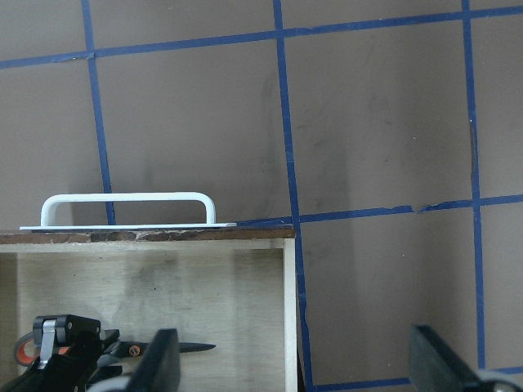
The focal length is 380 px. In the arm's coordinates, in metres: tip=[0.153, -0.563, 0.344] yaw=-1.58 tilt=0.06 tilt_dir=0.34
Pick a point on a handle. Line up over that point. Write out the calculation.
Handle: at (47, 216)
Where the gripper would land: (281, 251)
Error right in the picture ≈ -0.226 m
Error up in the picture ≈ 0.034 m
Picture right, in the arm's axes = (cos(yaw), sin(yaw)) = (cos(-1.58), sin(-1.58)) = (-0.009, -1.000)
Picture up, in the arm's axes = (-sin(yaw), cos(yaw)) = (1.000, -0.009)
Move = error right * picture right + error up * picture up = -0.226 * (-0.009, -1.000) + 0.034 * (1.000, -0.009) = (0.036, 0.226) m
New position = tip + move = (0.153, -0.563) + (0.036, 0.226) = (0.189, -0.337) m
Length of the move = sqrt(0.036^2 + 0.226^2) = 0.229 m
Lined up before the move (within 0.02 m)? 0.229 >= 0.02, so no
